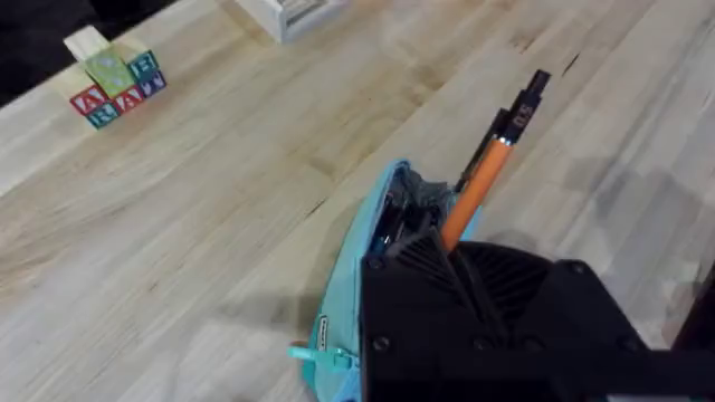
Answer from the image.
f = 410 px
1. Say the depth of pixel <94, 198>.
41.2 cm
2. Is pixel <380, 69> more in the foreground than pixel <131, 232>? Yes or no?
No
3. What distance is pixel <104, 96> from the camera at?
40.9 cm
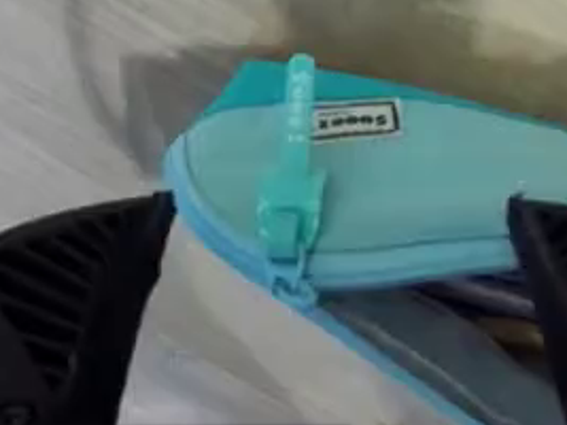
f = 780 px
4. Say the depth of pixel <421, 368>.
22.8 cm
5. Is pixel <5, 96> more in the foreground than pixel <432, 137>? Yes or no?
No
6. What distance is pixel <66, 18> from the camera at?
27.8 cm
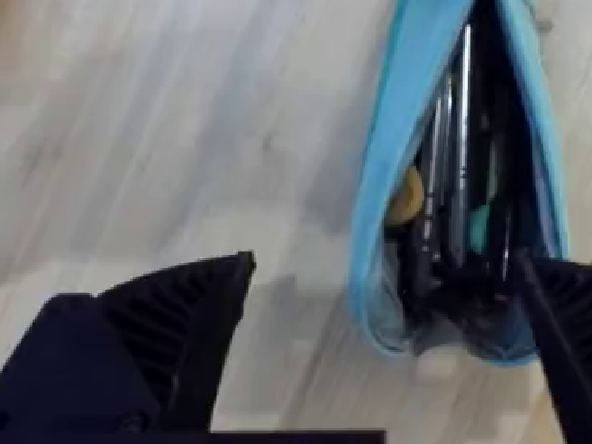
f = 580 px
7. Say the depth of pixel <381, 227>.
25.3 cm
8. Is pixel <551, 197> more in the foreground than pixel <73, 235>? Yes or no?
Yes
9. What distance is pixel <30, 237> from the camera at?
37.5 cm
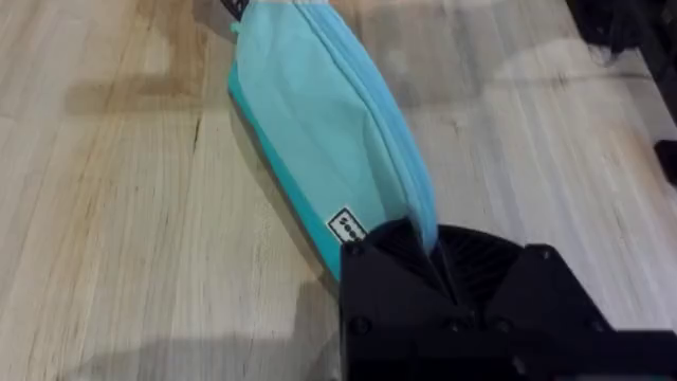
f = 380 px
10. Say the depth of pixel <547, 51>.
39.3 cm
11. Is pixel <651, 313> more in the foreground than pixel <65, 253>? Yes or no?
No
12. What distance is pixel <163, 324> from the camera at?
22.7 cm
